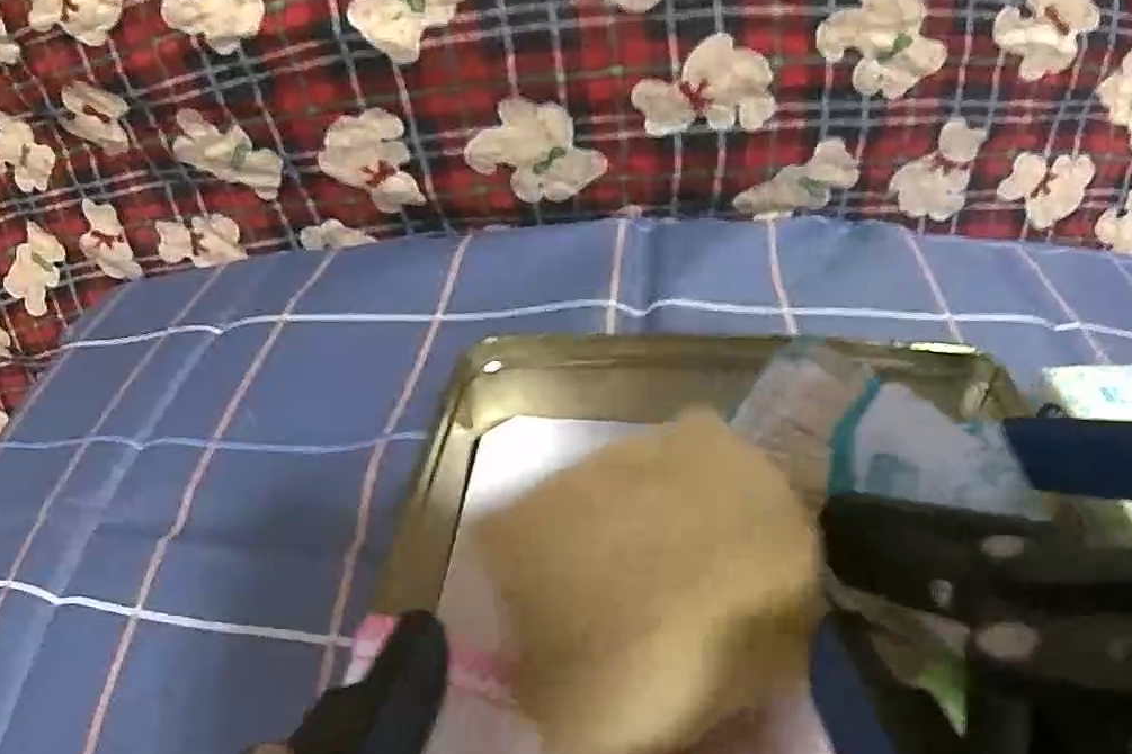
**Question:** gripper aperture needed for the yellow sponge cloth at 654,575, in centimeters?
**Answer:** 7.1 cm

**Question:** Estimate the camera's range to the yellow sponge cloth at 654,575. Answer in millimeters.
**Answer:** 138 mm

